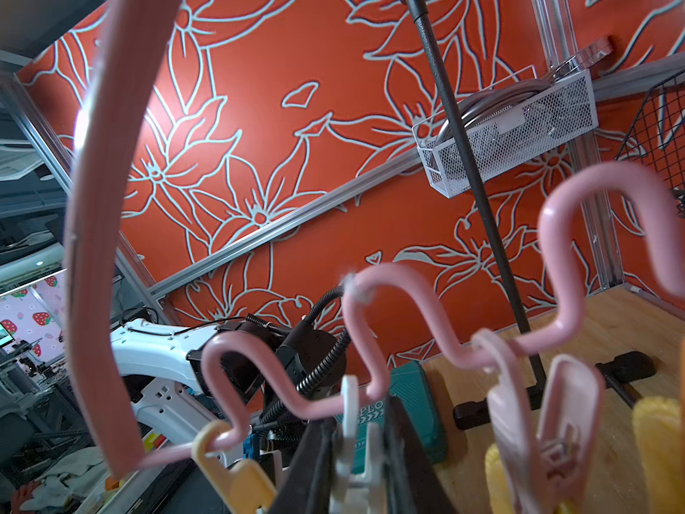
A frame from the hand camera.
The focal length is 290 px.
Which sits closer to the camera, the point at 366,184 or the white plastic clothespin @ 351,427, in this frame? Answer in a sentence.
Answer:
Pretty sure it's the white plastic clothespin @ 351,427.
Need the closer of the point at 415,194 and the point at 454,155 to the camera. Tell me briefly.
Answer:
Should be the point at 454,155.
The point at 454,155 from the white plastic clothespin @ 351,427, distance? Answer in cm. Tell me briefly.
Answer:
Close to 44.5cm.
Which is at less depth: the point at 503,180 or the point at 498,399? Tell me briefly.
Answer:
Going with the point at 498,399.
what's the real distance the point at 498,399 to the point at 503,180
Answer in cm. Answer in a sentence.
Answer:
I'd say 64.0cm.
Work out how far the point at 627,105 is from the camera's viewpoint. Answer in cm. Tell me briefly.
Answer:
Around 44.6cm.
